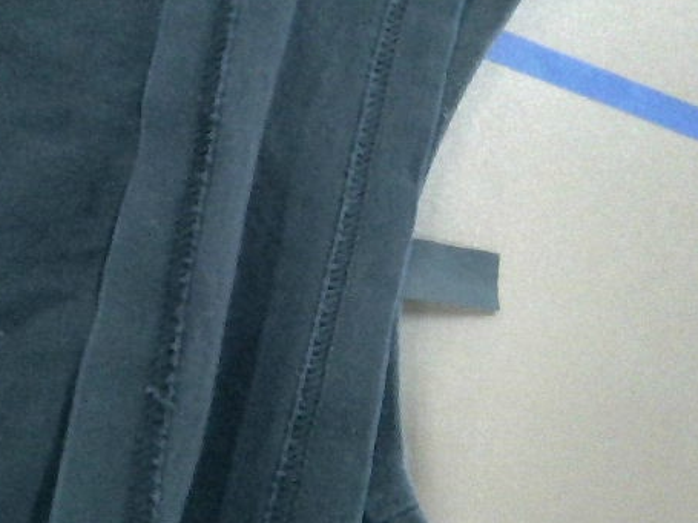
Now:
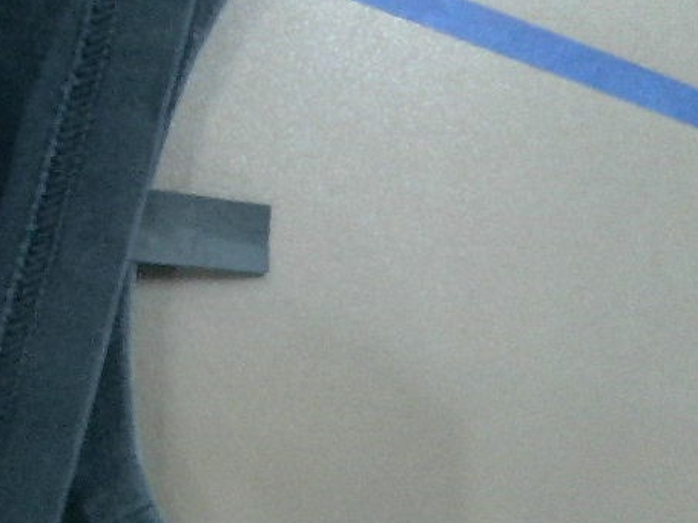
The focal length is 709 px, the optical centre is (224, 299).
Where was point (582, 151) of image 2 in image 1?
out of view
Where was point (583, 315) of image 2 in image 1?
out of view
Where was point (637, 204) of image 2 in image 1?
out of view
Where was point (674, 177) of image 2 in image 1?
out of view
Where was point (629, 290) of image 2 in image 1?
out of view
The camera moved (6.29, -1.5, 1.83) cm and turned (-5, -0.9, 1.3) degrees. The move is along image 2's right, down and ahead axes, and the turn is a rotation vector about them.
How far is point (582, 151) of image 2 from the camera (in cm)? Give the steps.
In image 1: out of view, so can't triangulate
Depth: about 18.6 cm
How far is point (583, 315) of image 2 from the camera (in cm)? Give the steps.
In image 1: out of view, so can't triangulate
Depth: about 18.5 cm
